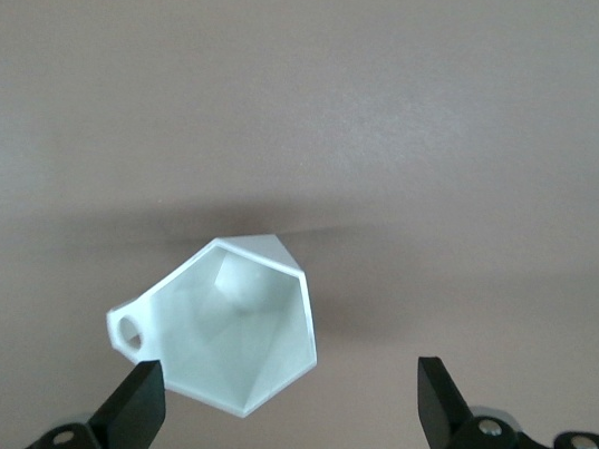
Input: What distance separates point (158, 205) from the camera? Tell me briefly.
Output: Maybe 11.9 inches.
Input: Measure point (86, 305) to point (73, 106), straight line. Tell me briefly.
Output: Looks like 5.5 inches.
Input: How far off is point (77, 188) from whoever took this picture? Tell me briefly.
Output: Maybe 11.9 inches.
